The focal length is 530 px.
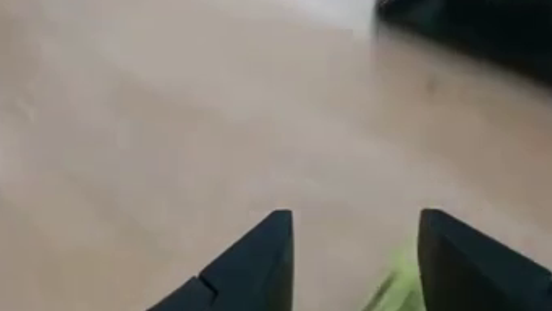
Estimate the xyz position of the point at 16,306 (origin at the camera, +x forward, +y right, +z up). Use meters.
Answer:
(0.137, -0.066, -0.038)

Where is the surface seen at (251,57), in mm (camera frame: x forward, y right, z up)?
(213, -10, 40)

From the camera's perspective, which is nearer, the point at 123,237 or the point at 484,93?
the point at 123,237

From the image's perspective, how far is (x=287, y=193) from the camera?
0.513 ft

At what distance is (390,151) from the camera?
0.17 metres

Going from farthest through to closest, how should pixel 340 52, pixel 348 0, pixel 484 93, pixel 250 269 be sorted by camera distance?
pixel 348 0
pixel 340 52
pixel 484 93
pixel 250 269

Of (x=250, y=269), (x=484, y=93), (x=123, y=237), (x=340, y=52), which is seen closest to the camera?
(x=250, y=269)

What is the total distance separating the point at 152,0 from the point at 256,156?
13.0 centimetres

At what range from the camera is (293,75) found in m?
0.20

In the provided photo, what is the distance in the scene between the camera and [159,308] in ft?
0.22

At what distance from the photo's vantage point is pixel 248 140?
175mm

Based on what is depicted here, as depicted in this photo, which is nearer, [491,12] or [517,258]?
[517,258]

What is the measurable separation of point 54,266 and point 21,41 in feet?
0.45

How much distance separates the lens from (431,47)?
20.6 centimetres

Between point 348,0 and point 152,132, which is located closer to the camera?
point 152,132

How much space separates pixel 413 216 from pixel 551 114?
0.221 feet

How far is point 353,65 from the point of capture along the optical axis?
7.93 inches

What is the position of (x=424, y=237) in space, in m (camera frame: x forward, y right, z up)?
(0.099, 0.029, -0.016)

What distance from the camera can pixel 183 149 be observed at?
0.574 feet

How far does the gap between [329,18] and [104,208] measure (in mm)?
129

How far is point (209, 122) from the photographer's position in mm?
184

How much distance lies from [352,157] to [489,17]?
82 mm

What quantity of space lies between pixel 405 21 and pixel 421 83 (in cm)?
3.0
